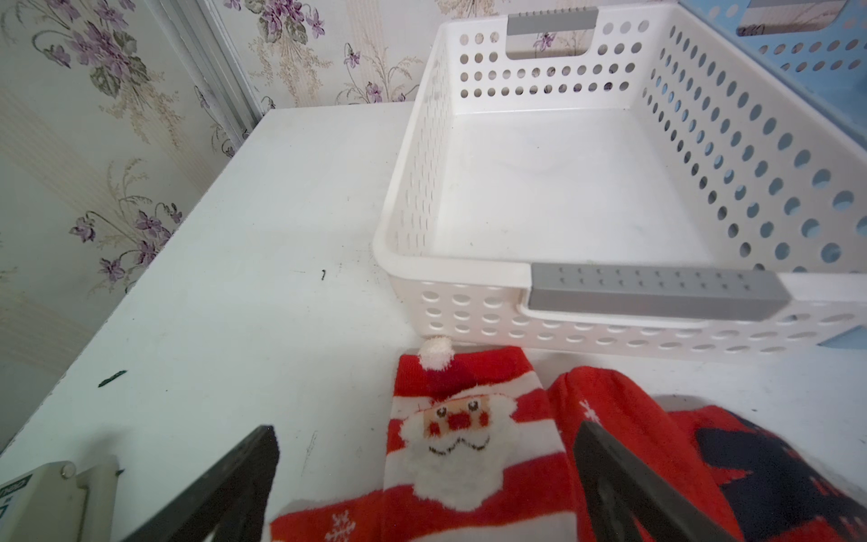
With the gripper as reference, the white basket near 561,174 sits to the right.
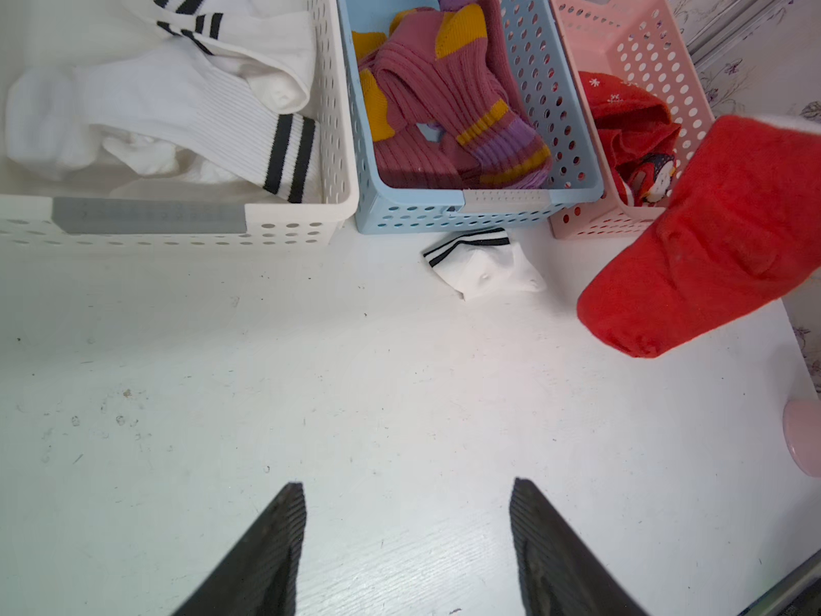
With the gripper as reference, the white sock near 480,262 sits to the right.
